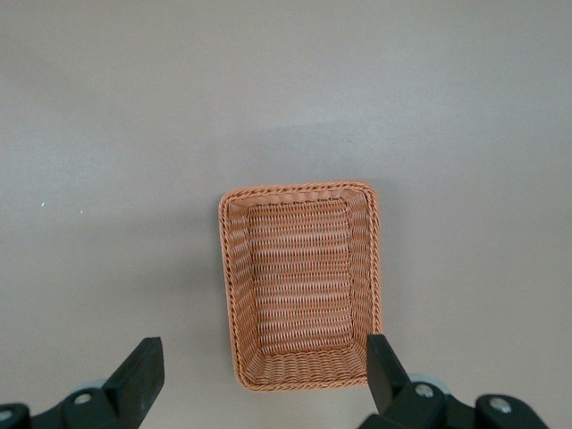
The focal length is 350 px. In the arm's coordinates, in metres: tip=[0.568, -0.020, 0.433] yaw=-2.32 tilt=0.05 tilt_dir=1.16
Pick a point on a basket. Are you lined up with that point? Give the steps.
Basket: at (228, 286)
Spot straight below the gripper: (290, 217)
Gap right in the image ≈ -0.099 m
Gap up in the image ≈ -0.103 m
Image right, in the arm's axes = (cos(yaw), sin(yaw)) = (cos(-2.32), sin(-2.32)) = (-0.681, -0.732)
Image up, in the arm's axes = (-sin(yaw), cos(yaw)) = (0.732, -0.681)
Move = gap right × image right + gap up × image up = -0.099 × (-0.681, -0.732) + (-0.103) × (0.732, -0.681) = (-0.008, 0.143) m
New position = tip + move = (0.568, -0.020) + (-0.008, 0.143) = (0.560, 0.123) m
Distance to move = √((-0.008)² + 0.143²) = 0.143 m
Lined up (within 0.02 m)? 0.143 ≥ 0.02, so no
